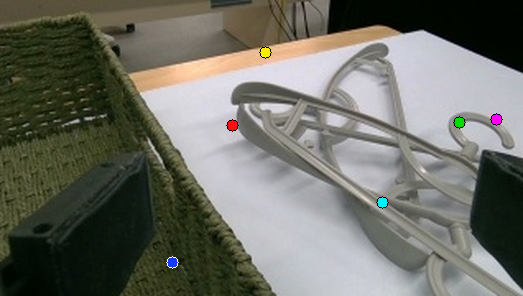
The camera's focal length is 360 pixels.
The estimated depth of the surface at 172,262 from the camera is 10.3 inches.
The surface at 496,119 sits 18.0 inches from the camera.
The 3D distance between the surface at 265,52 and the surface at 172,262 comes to 17.3 inches.
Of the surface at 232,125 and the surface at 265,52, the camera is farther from the surface at 265,52.
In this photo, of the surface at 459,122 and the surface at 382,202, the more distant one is the surface at 459,122.
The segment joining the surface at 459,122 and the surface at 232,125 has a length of 10.2 inches.
